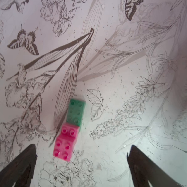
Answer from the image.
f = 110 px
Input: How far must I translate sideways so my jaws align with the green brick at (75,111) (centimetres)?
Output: Left by 1.5 centimetres.
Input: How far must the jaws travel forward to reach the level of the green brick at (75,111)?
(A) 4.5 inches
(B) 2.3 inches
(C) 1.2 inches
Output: (A) 4.5 inches
